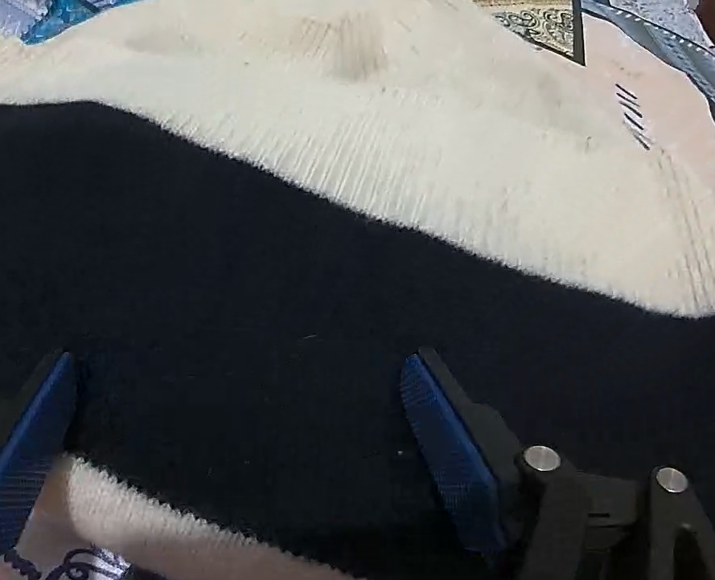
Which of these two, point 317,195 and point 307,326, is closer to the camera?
point 307,326

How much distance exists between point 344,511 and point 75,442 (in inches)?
2.30

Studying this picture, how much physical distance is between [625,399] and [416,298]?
64mm

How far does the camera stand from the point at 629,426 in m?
0.11

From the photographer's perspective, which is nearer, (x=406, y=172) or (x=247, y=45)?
(x=406, y=172)

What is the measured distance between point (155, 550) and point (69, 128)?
0.439 feet

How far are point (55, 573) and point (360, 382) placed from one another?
87 mm

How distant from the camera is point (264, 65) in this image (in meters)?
0.19

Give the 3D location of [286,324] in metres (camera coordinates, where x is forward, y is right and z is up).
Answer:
(0.119, -0.017, -0.008)

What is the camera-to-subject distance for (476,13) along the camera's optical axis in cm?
20.1

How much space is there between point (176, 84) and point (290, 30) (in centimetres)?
7.3

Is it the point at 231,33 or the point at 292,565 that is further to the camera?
the point at 231,33

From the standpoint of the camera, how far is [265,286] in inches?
4.86

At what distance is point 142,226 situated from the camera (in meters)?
0.12

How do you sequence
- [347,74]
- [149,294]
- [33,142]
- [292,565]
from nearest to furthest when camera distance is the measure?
[292,565] < [149,294] < [33,142] < [347,74]

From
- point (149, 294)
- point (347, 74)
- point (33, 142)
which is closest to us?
point (149, 294)

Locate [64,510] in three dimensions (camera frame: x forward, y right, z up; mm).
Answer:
(88, -60, -51)

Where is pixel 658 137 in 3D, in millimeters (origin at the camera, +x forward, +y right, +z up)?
(209, 156, 68)

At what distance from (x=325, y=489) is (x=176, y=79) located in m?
0.16

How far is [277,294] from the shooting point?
12.3cm

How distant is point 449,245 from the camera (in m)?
0.14

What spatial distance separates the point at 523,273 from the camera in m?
0.14

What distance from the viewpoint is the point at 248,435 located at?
100 mm
